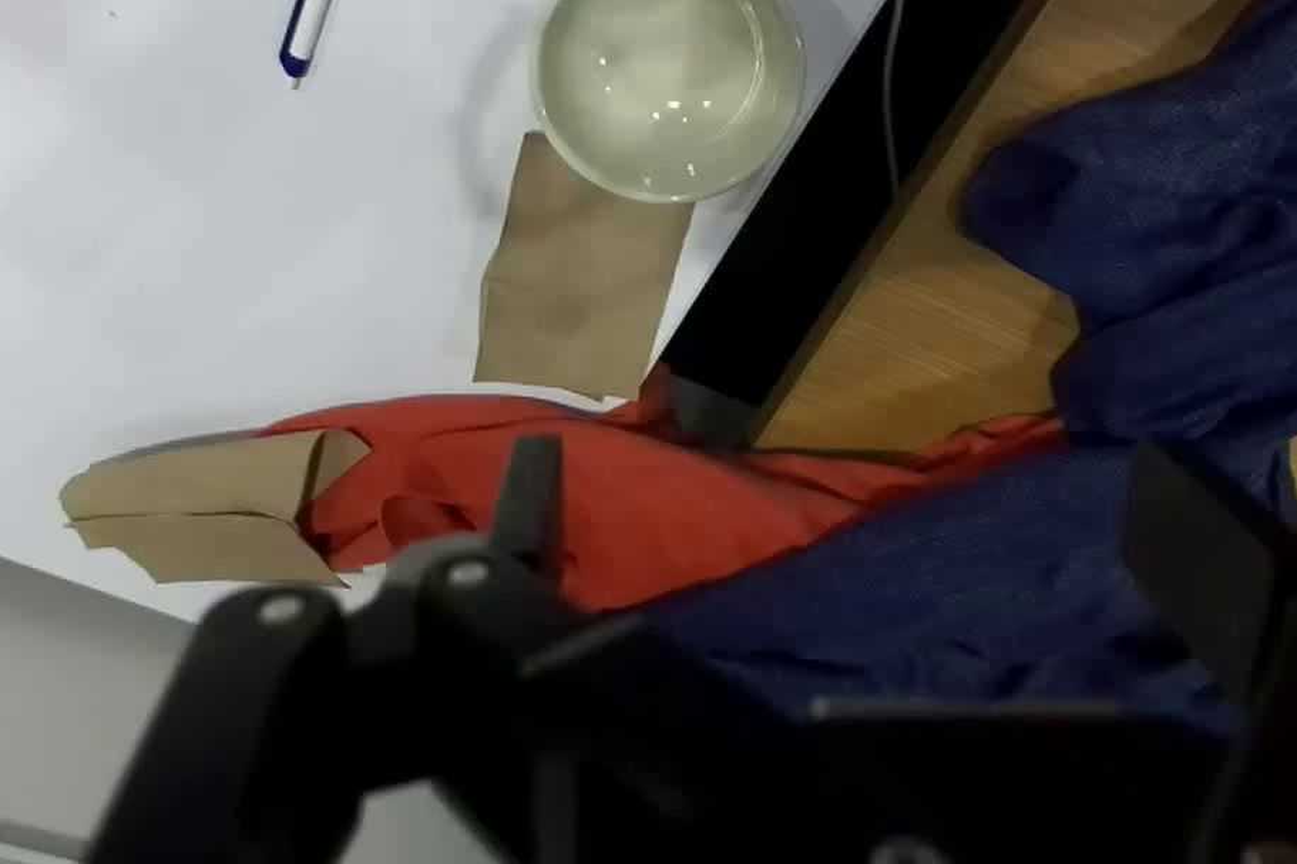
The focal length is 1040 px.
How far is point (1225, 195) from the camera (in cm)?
55.7
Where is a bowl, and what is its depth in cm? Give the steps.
Pixel: (671, 54)
Edges: (531, 67), (805, 67)
Size in pixels = 805 − 531 = 274 px
Physical size ≈ 13.2 cm
Depth = focal length × physical size / size in pixels = 1040 × 13.2 / 274 = 50.1 cm
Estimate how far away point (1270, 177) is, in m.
0.548
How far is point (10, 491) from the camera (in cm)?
74.4
